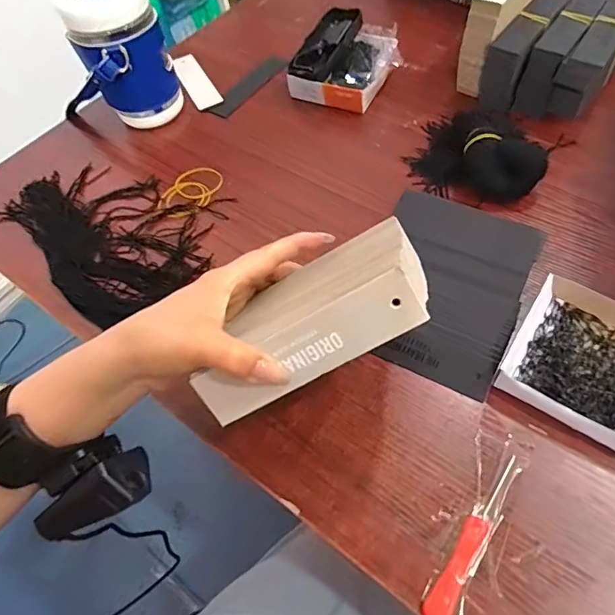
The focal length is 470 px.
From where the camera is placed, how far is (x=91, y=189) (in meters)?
0.524

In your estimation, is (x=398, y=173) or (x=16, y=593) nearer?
(x=398, y=173)

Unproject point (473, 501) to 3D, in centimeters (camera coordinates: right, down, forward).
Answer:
(11.0, 12.5, 30.4)

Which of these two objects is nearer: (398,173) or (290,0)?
(398,173)

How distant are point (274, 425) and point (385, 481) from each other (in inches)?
3.50

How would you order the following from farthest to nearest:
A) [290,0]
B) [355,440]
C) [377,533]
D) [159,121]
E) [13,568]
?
[13,568] → [290,0] → [159,121] → [355,440] → [377,533]

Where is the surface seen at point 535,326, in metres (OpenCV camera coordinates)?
(0.180, 0.015, 0.355)

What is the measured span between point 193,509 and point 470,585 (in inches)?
34.38

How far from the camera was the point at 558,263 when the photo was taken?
1.287 ft

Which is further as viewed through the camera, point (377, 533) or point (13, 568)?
point (13, 568)

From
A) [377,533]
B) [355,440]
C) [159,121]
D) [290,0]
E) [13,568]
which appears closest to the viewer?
[377,533]

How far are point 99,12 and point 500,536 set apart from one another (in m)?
0.558

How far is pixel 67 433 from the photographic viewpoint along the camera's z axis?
28.0cm

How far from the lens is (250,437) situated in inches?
13.69

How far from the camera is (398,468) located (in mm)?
324

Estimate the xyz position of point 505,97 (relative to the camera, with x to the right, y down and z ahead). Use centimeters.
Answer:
(22.5, -23.8, 49.9)

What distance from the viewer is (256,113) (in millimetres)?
556

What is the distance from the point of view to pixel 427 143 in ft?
1.615

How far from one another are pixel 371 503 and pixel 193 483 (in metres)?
0.830

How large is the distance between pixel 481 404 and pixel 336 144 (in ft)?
1.069

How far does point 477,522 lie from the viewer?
0.970 feet

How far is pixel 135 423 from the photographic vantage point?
40.95 inches

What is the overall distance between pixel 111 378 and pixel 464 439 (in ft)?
0.757
